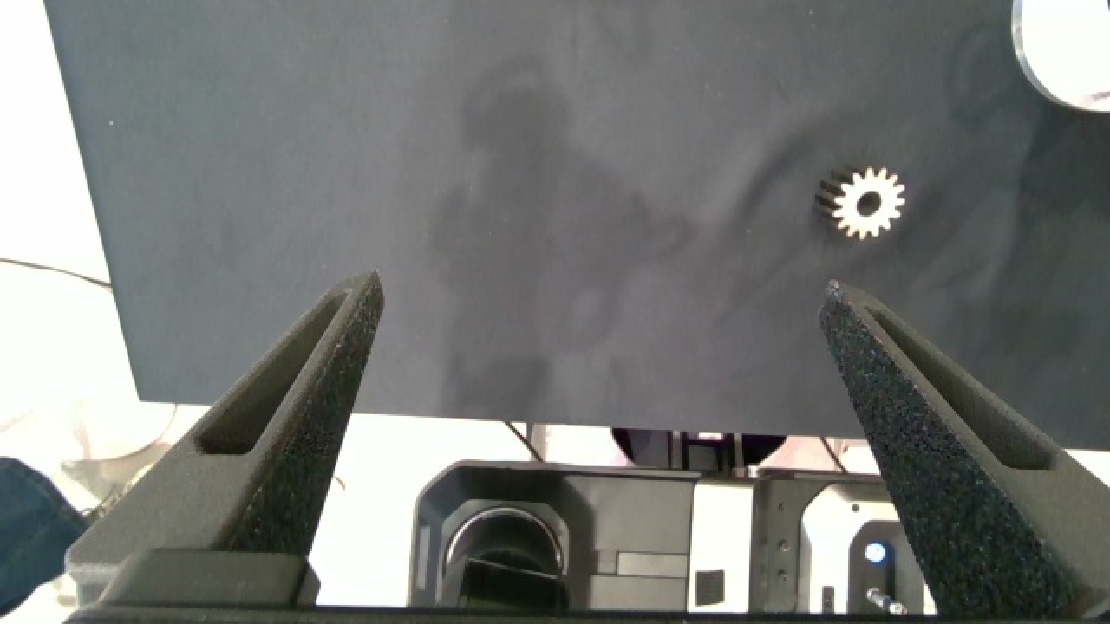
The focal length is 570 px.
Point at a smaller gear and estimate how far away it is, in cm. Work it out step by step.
Position in the image: (861, 200)
Edges: (858, 171), (865, 238)
Span in the image = sqrt((865 - 858)^2 + (238 - 171)^2) = 67 px
Real span: about 4.1 cm
Distance from the camera = focal length * real span / span in the image = 570 * 4.1 / 67 = 34.9 cm
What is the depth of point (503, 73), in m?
0.320
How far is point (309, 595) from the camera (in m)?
0.062
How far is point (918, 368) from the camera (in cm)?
10.0
